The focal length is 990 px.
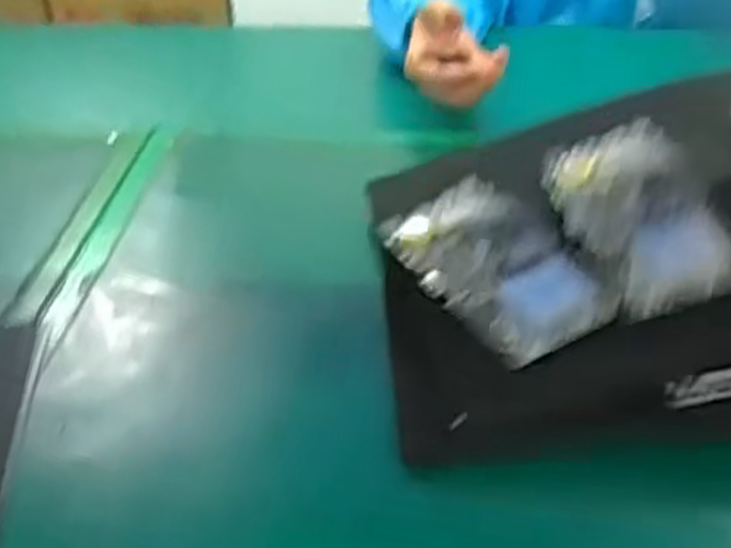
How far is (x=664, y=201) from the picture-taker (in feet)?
1.803

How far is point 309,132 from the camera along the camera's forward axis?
152.4cm

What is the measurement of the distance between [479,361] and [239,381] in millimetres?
149

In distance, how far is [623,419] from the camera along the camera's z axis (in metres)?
0.481

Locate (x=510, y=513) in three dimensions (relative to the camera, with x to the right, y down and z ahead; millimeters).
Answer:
(70, 115, 473)

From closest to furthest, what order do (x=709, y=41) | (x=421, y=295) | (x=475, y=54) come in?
(x=421, y=295) → (x=475, y=54) → (x=709, y=41)

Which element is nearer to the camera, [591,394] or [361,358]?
[591,394]

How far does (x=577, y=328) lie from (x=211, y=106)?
1.064 meters

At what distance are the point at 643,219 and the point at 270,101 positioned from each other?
3.363 ft

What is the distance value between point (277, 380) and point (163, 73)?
930 mm

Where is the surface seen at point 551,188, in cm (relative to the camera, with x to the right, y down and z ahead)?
(11.0, -5.1, 58.4)

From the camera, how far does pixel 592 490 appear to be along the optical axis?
473 mm

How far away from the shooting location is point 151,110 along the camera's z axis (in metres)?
1.428

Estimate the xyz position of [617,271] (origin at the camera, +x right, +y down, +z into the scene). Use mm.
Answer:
(132, -1, 515)

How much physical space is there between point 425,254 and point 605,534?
0.185 metres

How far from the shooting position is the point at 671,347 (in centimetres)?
49.3

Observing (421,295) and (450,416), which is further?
(421,295)

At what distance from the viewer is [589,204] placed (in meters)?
0.565

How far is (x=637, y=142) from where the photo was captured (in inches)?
23.01

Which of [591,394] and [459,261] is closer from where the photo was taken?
[591,394]

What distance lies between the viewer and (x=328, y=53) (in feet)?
4.845

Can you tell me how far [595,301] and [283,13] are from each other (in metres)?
1.035

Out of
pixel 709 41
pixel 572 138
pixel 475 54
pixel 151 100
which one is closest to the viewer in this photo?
pixel 572 138
